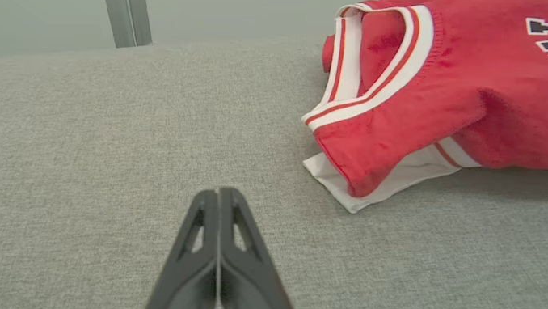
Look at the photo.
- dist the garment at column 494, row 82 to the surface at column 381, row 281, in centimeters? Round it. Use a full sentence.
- The Euclidean distance from the garment at column 494, row 82 to the surface at column 381, row 281 measures 12 cm.
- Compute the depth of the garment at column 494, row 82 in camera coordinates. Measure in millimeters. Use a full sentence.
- The estimated depth of the garment at column 494, row 82 from the camera is 221 mm.
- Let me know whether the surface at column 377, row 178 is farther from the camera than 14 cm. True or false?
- True.
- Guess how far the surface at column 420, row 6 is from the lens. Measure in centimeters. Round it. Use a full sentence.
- The surface at column 420, row 6 has a depth from the camera of 28 cm.
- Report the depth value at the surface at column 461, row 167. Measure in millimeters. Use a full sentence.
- From the lens, the surface at column 461, row 167 is about 268 mm away.
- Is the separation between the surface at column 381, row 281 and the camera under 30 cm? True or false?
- True.
